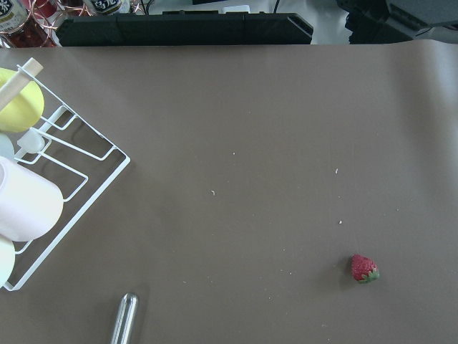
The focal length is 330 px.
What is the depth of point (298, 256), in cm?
44.3
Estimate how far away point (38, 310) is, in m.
0.430
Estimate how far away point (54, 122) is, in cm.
48.9
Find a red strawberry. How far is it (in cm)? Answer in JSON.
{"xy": [365, 270], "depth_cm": 41.1}
